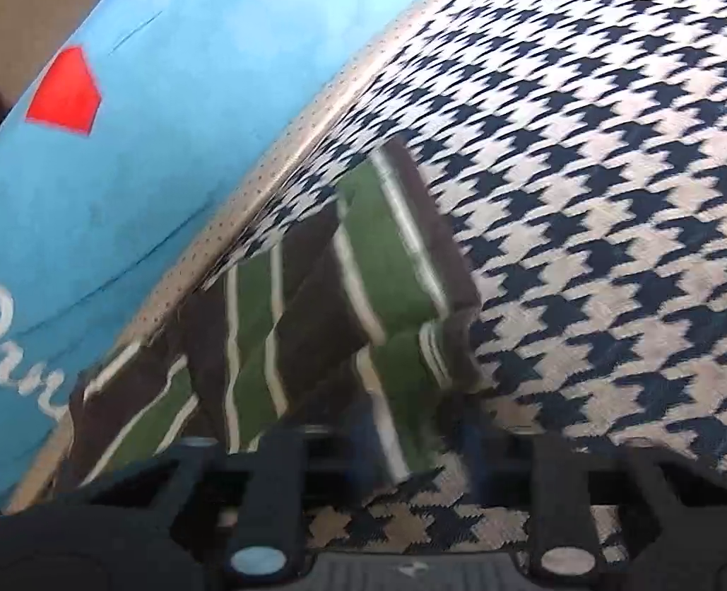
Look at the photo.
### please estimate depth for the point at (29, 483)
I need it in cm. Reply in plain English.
Measured from the camera, the point at (29, 483) is 34 centimetres away.

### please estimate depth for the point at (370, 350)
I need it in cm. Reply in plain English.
Measured from the camera, the point at (370, 350) is 20 centimetres away.

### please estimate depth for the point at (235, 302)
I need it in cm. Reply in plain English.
Measured from the camera, the point at (235, 302) is 27 centimetres away.

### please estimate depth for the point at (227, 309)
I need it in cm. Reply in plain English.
Measured from the camera, the point at (227, 309) is 27 centimetres away.

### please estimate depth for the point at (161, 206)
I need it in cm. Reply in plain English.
Measured from the camera, the point at (161, 206) is 34 centimetres away.

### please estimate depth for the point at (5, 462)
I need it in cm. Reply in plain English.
Measured from the camera, the point at (5, 462) is 35 centimetres away.

